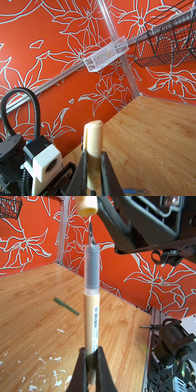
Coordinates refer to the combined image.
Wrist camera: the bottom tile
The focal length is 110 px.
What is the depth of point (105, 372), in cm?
6.4
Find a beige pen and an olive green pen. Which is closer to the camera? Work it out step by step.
Beige pen: pixel (91, 314), depth: about 7.5 cm
Olive green pen: pixel (66, 306), depth: about 48.4 cm
Depths: 7.5 < 48.4
Answer: beige pen
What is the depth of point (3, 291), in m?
0.474
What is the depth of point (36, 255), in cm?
70.2
